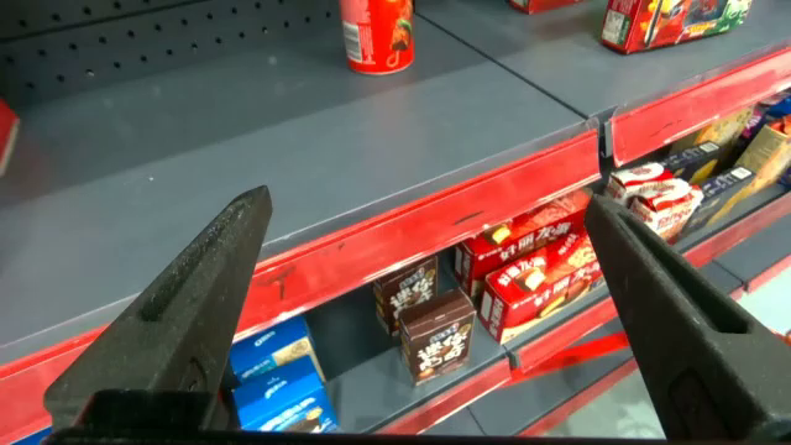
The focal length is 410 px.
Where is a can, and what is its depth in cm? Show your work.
Position in the image: (377, 19)
Opposite edges: (344, 37), (412, 37)
Span in the image = 412 - 344 = 68 px
Physical span ≈ 6.1 cm
Distance from the camera = focal length · physical span / span in the image = 410 · 6.1 / 68 = 36.8 cm
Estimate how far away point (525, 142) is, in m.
0.306
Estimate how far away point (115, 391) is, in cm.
6.4
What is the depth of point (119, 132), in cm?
35.0
